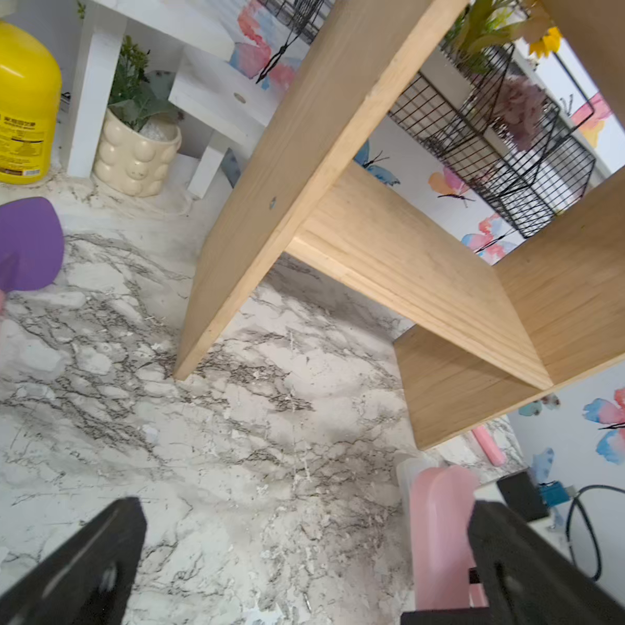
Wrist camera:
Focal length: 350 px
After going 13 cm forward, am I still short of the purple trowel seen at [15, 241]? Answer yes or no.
Yes.
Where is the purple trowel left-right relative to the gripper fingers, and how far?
Left 27.4 cm.
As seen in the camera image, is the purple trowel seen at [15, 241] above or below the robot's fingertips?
Above.
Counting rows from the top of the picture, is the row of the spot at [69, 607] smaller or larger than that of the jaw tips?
Larger.
